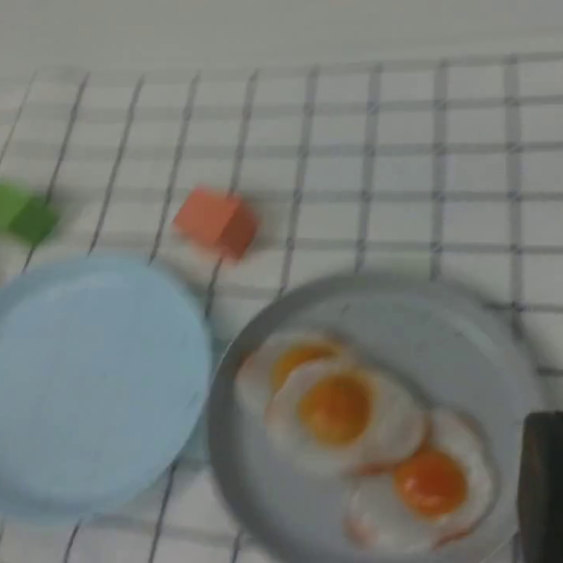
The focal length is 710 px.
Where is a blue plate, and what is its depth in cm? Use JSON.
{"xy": [69, 380], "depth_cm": 45.2}
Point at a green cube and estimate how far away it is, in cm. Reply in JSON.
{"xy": [11, 209], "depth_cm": 48.5}
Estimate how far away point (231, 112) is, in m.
0.530
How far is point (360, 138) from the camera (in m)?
0.492
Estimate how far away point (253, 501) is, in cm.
38.9
